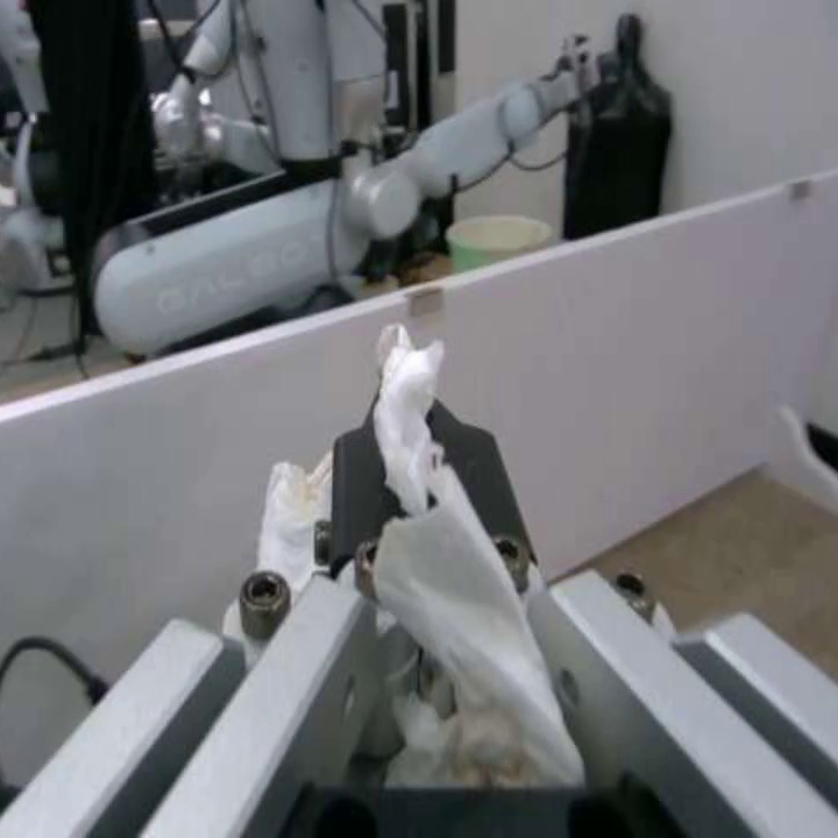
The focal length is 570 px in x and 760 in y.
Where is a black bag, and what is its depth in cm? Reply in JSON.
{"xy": [617, 135], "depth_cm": 130.8}
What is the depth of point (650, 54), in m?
1.28
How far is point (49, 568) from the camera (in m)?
0.55
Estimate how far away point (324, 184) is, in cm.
106.0
